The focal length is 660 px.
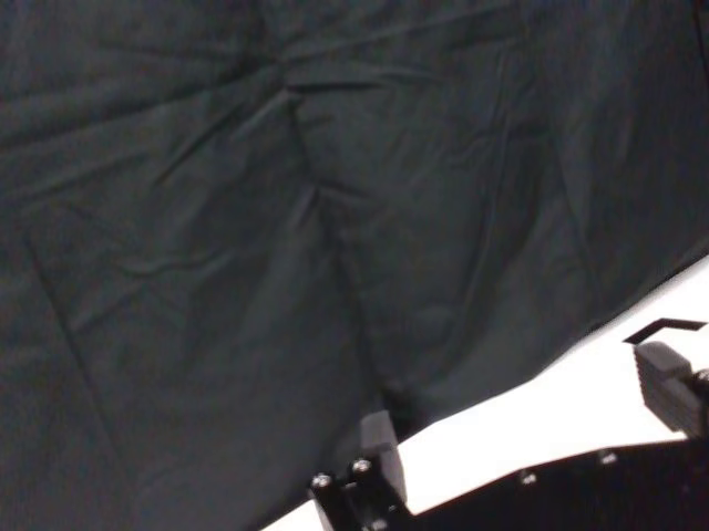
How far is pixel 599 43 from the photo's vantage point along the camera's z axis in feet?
1.60

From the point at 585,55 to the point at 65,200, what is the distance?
0.36m

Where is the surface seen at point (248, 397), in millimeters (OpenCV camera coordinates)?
(-70, 73, 407)

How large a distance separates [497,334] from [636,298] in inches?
5.95

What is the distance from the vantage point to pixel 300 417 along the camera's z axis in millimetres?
434

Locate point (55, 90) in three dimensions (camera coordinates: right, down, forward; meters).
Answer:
(-0.146, -0.090, 0.321)

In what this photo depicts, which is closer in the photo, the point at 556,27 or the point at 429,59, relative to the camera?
the point at 429,59

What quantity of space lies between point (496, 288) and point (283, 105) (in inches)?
7.73

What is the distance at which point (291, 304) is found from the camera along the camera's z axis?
419mm

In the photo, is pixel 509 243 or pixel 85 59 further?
pixel 509 243

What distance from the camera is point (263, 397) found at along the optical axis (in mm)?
414

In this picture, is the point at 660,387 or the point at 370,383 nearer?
the point at 660,387

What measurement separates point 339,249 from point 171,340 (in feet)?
0.41

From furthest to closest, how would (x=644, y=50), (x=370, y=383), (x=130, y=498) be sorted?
1. (x=644, y=50)
2. (x=370, y=383)
3. (x=130, y=498)

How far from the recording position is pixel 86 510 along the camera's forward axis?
0.36 metres

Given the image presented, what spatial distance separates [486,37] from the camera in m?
0.44

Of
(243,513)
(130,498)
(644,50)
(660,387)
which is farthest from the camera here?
(644,50)

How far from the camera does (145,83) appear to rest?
1.135 ft

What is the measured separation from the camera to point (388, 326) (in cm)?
46.3

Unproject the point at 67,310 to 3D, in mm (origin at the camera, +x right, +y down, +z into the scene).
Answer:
(-149, 16, 338)

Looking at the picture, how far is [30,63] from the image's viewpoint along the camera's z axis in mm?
313

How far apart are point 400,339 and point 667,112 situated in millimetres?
278

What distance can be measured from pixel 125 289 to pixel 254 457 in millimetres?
136
